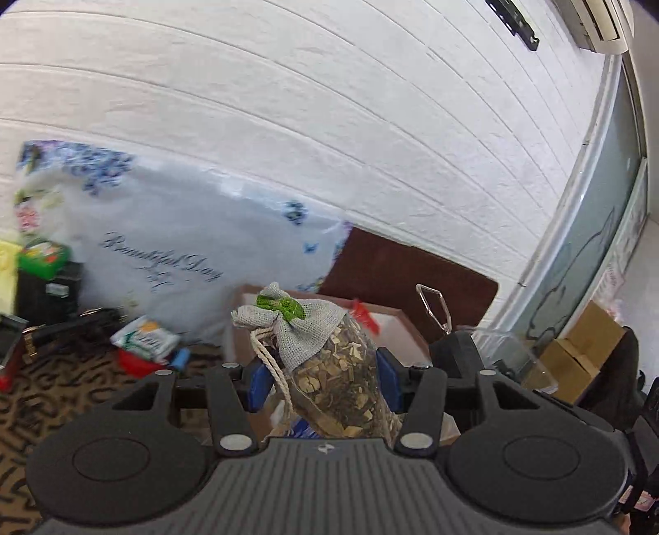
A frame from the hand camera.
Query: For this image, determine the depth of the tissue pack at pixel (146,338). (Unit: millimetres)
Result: 346
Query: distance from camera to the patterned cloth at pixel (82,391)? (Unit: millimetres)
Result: 262
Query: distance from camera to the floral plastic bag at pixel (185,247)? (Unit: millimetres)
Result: 363
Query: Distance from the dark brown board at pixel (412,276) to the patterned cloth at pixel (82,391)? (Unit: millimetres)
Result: 547
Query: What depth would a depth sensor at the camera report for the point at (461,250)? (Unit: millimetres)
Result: 626
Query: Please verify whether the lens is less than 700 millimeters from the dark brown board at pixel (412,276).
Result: yes
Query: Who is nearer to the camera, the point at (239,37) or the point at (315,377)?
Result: point at (315,377)
